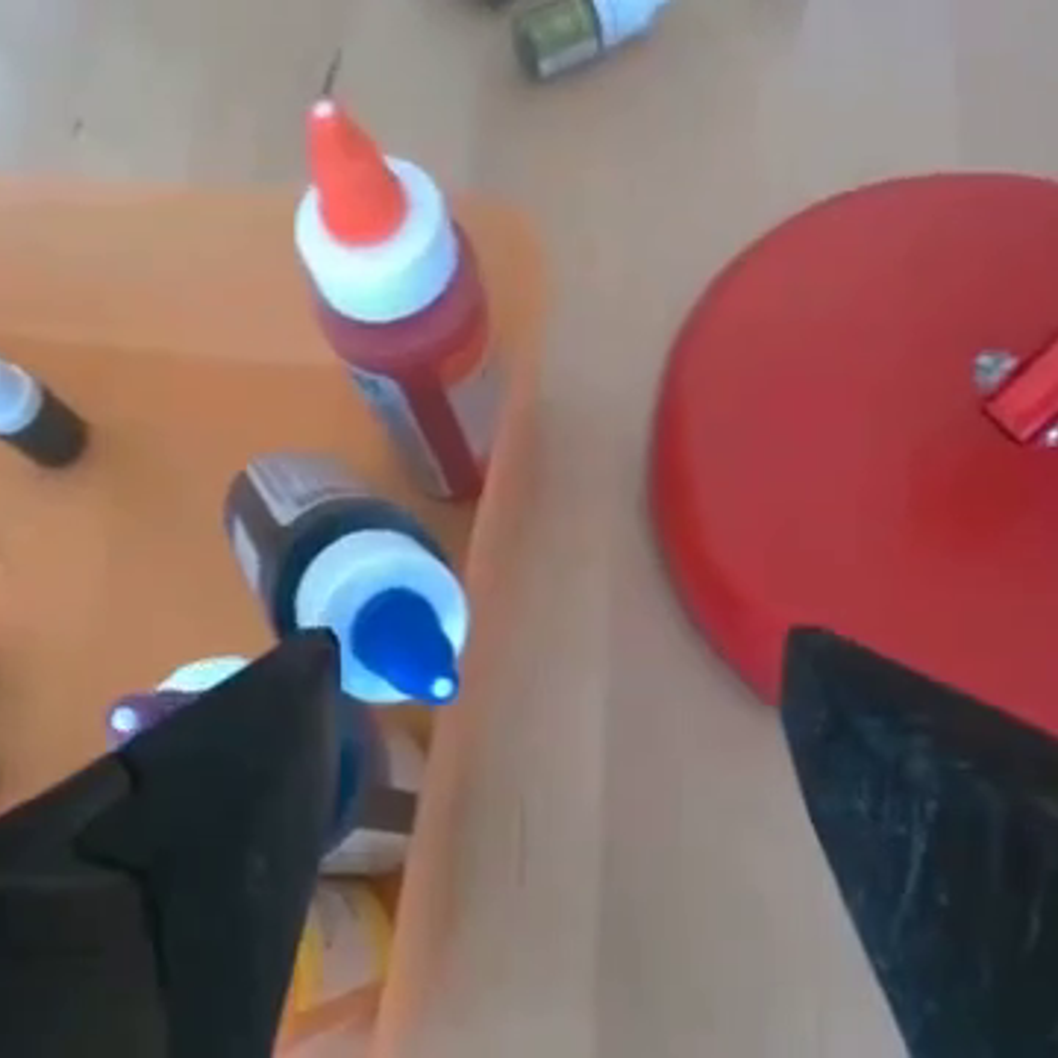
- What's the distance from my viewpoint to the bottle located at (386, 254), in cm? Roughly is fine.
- The camera is 17 cm from the bottle located at (386, 254).
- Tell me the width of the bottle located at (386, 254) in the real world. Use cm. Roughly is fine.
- I'd estimate 3 cm.
